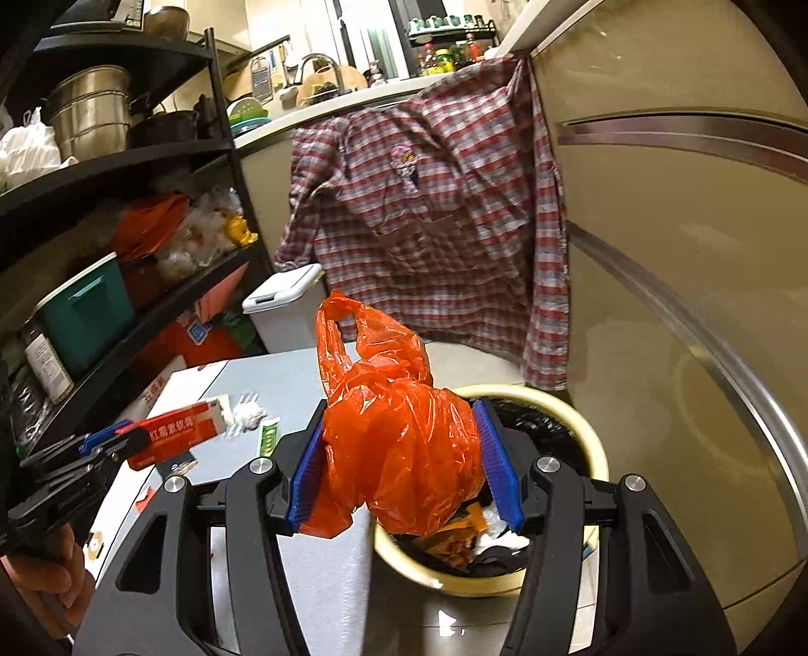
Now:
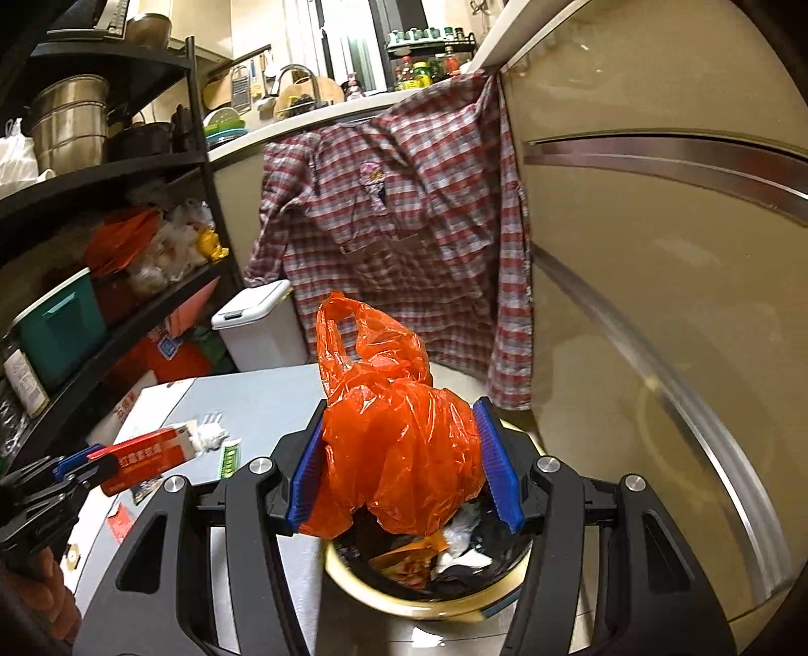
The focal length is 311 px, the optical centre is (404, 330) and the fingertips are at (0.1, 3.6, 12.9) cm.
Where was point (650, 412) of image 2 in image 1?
[689, 389]
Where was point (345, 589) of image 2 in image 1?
[394, 567]
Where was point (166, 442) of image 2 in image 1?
[198, 416]
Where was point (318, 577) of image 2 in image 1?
[368, 556]
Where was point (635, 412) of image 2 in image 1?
[673, 390]
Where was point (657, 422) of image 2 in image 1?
[698, 396]
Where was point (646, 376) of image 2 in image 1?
[691, 346]
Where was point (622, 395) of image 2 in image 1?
[661, 373]
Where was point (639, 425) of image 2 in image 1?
[677, 403]
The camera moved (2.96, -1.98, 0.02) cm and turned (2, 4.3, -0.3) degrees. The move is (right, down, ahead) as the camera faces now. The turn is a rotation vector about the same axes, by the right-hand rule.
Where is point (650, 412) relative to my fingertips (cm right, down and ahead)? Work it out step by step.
Same point in image 1: (689, 389)
Lens distortion: too large to triangulate
Depth ≈ 20.5 cm
Right of the camera ≈ 22.0 cm
Down from the camera ≈ 7.3 cm
Offset = (right, down, depth) − fingertips = (22.0, 7.3, 20.5) − (0.1, 3.6, 12.9) = (21.9, 3.7, 7.6) cm
Between the fingers? no
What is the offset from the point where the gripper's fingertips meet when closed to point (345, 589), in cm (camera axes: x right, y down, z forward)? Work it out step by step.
Same point in image 1: (394, 567)
Lens distortion: too large to triangulate
Depth ≈ 21.6 cm
Right of the camera ≈ -5.7 cm
Down from the camera ≈ 24.7 cm
Offset = (right, down, depth) − fingertips = (-5.7, 24.7, 21.6) − (0.1, 3.6, 12.9) = (-5.8, 21.1, 8.7) cm
Between the fingers? no
